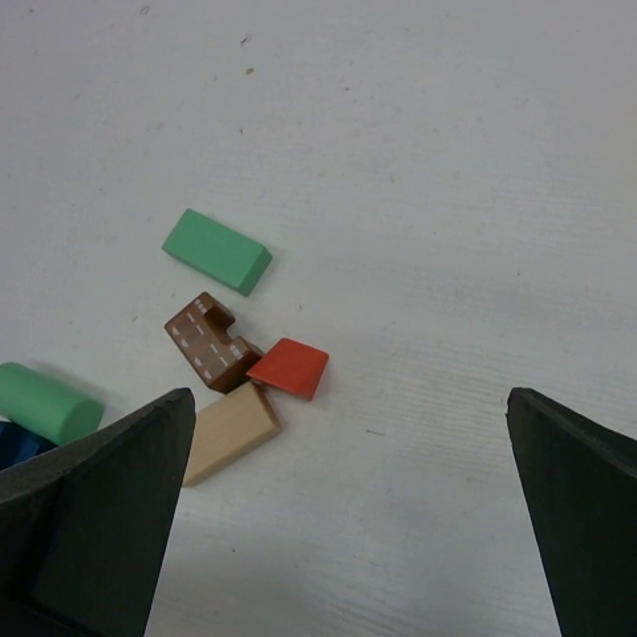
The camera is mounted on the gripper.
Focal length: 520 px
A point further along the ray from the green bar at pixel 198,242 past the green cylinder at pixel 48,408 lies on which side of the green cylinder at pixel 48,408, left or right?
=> Left.
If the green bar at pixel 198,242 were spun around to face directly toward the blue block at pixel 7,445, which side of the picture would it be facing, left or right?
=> Left.
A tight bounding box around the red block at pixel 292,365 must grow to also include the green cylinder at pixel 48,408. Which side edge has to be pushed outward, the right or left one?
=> Left.
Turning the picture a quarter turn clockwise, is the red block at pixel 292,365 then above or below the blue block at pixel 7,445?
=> Below.
